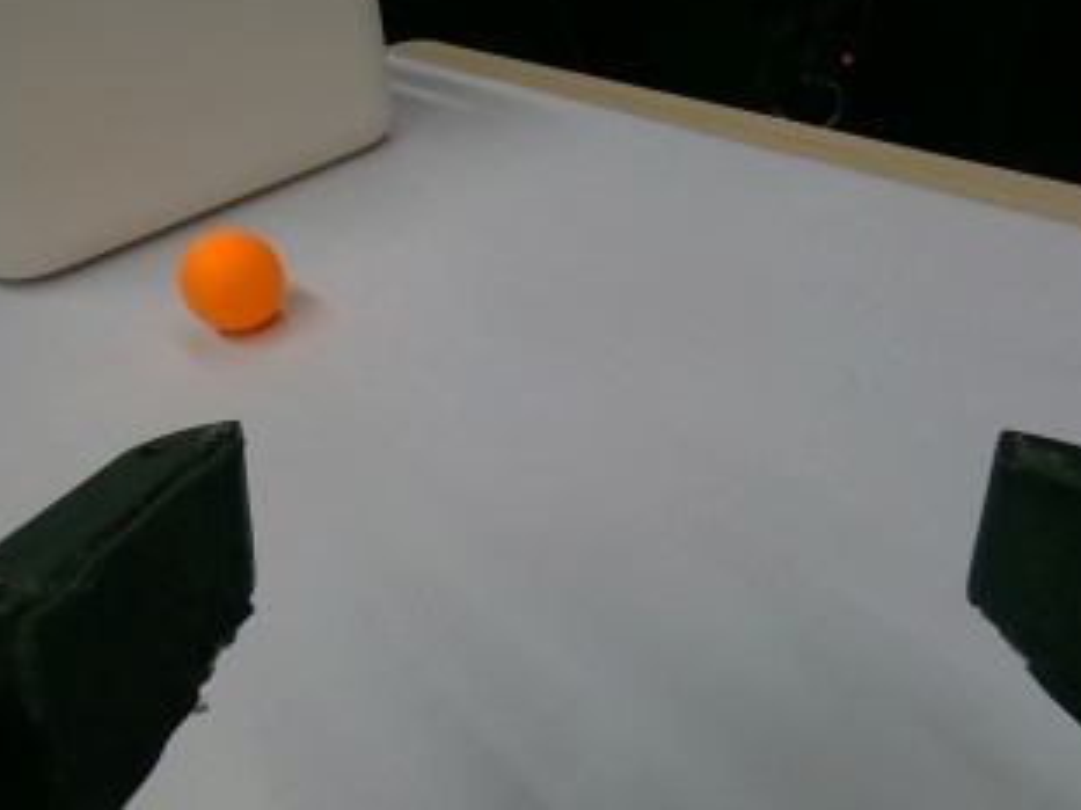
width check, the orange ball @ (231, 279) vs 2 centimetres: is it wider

yes

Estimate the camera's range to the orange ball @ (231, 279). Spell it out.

twenty-nine centimetres

